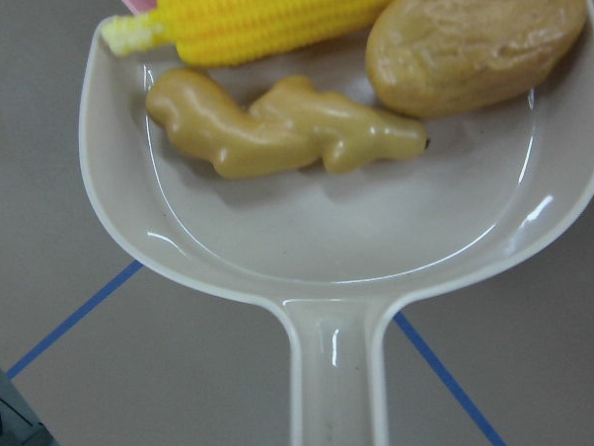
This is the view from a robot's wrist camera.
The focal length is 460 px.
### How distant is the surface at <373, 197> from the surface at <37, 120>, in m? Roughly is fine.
0.41

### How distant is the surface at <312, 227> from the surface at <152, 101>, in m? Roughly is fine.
0.09

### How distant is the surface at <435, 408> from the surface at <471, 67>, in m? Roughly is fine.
0.33

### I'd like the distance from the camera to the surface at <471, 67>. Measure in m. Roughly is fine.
0.19

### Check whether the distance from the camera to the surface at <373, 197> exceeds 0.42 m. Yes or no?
No.

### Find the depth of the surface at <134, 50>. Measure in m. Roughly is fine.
0.21

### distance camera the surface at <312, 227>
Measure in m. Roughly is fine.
0.21

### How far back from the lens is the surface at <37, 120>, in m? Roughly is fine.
0.47

